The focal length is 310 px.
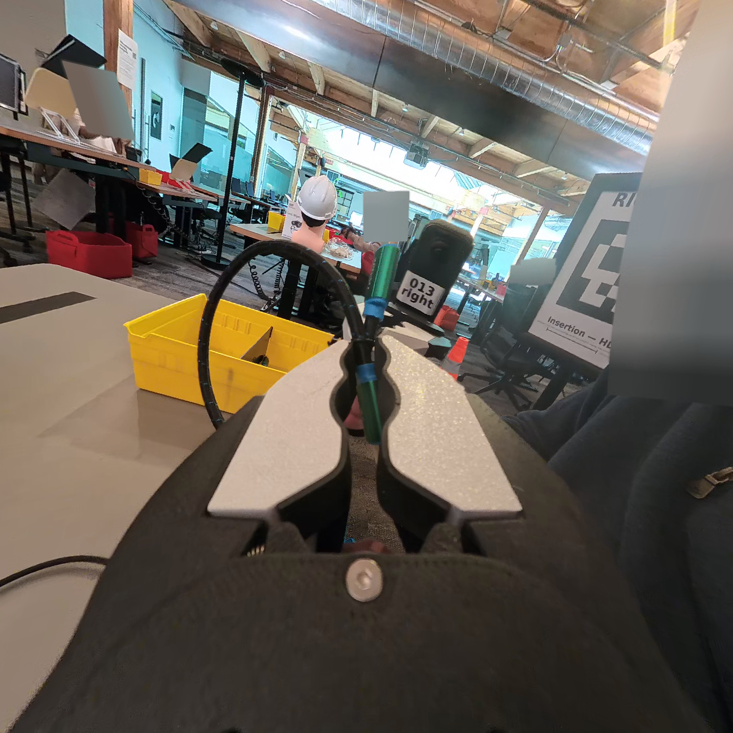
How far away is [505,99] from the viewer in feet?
11.278

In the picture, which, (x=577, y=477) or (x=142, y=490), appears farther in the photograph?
(x=142, y=490)

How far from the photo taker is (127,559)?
0.055 meters

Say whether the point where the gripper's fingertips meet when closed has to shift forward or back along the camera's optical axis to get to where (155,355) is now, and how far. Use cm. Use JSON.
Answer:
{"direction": "forward", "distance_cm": 27.9}

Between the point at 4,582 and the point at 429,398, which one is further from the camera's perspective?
the point at 4,582

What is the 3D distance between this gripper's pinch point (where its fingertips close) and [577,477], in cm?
24.8

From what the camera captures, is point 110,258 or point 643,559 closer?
point 643,559

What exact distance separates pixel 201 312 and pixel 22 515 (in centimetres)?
39.7

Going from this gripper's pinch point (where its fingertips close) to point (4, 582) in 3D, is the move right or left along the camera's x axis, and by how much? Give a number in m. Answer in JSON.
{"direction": "left", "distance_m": 0.268}

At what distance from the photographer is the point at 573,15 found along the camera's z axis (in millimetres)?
2923

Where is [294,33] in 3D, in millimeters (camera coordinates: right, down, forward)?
(-768, -3532, 3264)

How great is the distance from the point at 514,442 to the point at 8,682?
0.338 metres

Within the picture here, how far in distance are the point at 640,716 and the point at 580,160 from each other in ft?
16.888

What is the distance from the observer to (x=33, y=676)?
19.9 centimetres

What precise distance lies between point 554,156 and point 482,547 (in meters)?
5.008

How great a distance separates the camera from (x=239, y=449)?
76 millimetres

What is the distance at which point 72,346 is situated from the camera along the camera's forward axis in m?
0.497

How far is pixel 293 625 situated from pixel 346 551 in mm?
325

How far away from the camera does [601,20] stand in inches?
112.76

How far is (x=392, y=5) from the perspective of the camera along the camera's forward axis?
2.748 meters

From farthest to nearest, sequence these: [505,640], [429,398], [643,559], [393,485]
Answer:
[643,559] > [429,398] > [393,485] > [505,640]

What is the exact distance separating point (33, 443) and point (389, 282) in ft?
1.441

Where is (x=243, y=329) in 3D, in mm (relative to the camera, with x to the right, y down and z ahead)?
(-244, -74, 610)

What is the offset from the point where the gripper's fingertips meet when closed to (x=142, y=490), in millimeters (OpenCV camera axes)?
(-239, 142, 185)

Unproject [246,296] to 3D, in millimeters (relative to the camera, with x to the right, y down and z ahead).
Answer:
(-1224, -717, 3146)

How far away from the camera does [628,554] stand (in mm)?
200

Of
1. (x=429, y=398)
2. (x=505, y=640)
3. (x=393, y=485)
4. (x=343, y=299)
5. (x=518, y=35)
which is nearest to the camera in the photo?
(x=505, y=640)
